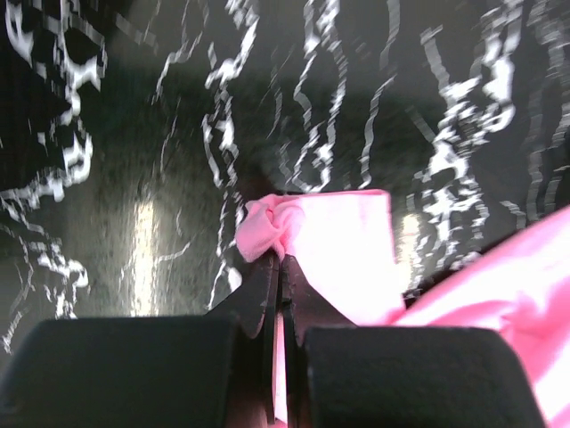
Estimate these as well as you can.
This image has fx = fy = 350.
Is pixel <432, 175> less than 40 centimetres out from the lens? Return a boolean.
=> True
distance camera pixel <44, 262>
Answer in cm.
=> 21.6 centimetres
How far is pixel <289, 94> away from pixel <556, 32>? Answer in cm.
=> 20.1 centimetres
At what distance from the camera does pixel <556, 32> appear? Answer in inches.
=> 9.8 inches
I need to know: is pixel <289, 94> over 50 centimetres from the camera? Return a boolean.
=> False
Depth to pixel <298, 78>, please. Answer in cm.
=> 22.3 centimetres
